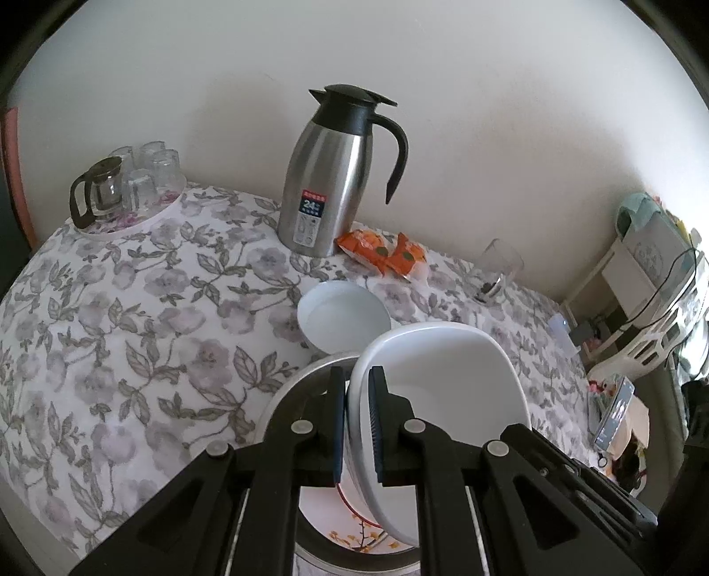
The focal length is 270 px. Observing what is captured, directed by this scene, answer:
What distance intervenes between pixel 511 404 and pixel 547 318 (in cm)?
58.9

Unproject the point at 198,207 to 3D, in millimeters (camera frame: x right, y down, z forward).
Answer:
(-305, -193, 448)

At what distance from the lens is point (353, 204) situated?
1.311 feet

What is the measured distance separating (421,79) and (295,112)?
0.241 metres

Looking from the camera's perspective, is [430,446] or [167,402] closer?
[430,446]

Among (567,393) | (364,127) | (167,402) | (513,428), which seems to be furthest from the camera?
(567,393)

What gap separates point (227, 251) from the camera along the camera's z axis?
401 millimetres

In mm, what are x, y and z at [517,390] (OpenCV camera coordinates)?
(98, 51, 136)

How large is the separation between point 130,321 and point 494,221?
0.710 m

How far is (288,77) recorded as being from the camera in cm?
35.8

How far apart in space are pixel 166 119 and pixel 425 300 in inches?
26.73

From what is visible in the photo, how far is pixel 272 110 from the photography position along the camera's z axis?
0.408 metres

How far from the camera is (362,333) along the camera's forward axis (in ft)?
1.134

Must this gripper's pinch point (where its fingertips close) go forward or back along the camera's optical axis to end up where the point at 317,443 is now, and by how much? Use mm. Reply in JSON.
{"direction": "back", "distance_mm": 56}

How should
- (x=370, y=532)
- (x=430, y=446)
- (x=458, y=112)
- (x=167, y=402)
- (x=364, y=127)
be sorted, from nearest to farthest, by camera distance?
(x=430, y=446) < (x=370, y=532) < (x=167, y=402) < (x=364, y=127) < (x=458, y=112)

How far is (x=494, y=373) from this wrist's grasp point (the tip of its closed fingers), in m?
0.088

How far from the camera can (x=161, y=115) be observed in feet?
1.242

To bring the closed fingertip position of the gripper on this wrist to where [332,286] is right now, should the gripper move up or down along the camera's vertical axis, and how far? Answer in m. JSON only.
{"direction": "up", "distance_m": 0.058}

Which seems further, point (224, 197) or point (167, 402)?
point (224, 197)

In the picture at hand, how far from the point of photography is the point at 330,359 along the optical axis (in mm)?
265

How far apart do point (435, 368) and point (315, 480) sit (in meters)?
0.110

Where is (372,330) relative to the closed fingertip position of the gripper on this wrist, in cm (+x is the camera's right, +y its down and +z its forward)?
(2.4, -0.2, 21.2)

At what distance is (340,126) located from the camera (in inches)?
11.96

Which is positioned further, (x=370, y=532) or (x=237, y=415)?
(x=237, y=415)

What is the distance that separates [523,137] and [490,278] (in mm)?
314

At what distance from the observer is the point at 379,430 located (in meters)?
0.080

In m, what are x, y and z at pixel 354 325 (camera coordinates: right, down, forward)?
(0.001, 0.027, 0.350)
